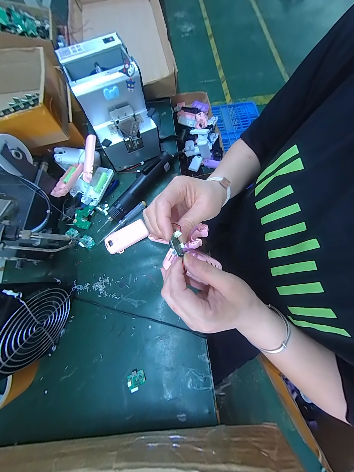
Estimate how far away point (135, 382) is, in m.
0.262
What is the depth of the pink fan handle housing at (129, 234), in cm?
33.0
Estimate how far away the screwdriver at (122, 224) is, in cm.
34.1
